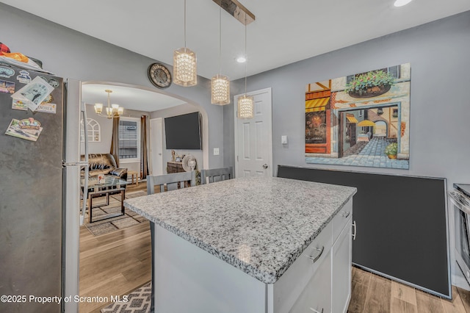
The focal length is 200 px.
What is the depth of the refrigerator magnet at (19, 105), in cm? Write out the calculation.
Edges: (11, 106), (27, 108)
True size ≈ 9.4 cm
Apparent size = √((27 − 11)² + (108 − 106)²) = 16 px
Distance from the camera = focal length × true size ÷ apparent size = 200 × 9.4 ÷ 16 = 117.5 cm
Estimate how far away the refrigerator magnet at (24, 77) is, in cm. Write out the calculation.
Edges: (16, 78), (32, 78)
True size ≈ 9.1 cm
Apparent size = 32 − 16 = 16 px
Distance from the camera = focal length × true size ÷ apparent size = 200 × 9.1 ÷ 16 = 113.8 cm
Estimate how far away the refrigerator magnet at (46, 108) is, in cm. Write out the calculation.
Edges: (35, 110), (56, 112)
True size ≈ 12.9 cm
Apparent size = √((56 − 35)² + (112 − 110)²) = 21 px
Distance from the camera = focal length × true size ÷ apparent size = 200 × 12.9 ÷ 21 = 122.9 cm
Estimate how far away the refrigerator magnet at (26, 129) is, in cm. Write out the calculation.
Edges: (9, 123), (41, 131)
True size ≈ 19.5 cm
Apparent size = √((41 − 9)² + (131 − 123)²) = 33 px
Distance from the camera = focal length × true size ÷ apparent size = 200 × 19.5 ÷ 33 = 118.2 cm
